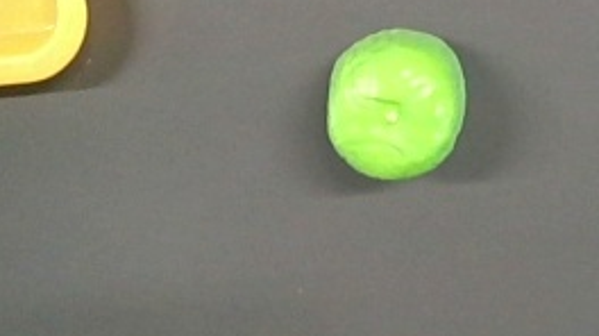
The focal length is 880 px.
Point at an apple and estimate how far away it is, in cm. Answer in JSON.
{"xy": [398, 103], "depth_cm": 41.3}
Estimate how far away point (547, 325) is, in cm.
50.2
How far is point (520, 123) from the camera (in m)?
0.479
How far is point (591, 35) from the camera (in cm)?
46.9
